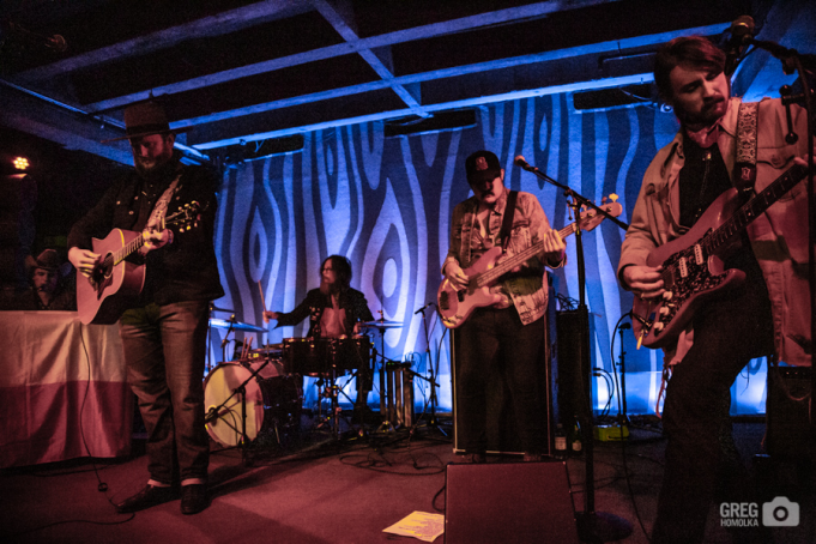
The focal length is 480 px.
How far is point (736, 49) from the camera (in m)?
1.471
